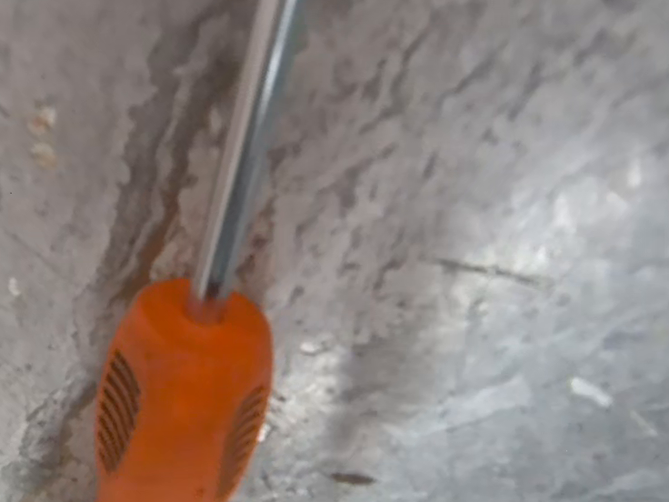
[request] the screwdriver at [152, 501] or pixel [289, 398] nearer to camera
Answer in a sentence.
[reply] For the screwdriver at [152, 501] versus pixel [289, 398], closer to the camera is the screwdriver at [152, 501].
[request] What is the distance between the camera and pixel [664, 468]? Tell me briefly.
[reply] The depth at pixel [664, 468] is 10.2 cm.
[request] Estimate depth: pixel [117, 358]. Tell me briefly.
[reply] Pixel [117, 358] is at a depth of 7.1 cm.
[request] Kindly provide the distance between pixel [54, 140] and the screwdriver at [152, 501]. Answer in a sentence.
[reply] The vector from pixel [54, 140] to the screwdriver at [152, 501] has a length of 4.6 cm.
[request] Can you tell how far pixel [153, 185] is from the camera? Tell me briefly.
[reply] The photo places pixel [153, 185] at a depth of 7.7 cm.
[request] Can you tell how far pixel [54, 140] is from the camera? Tell me briefly.
[reply] Pixel [54, 140] appears at a camera distance of 7.4 cm.
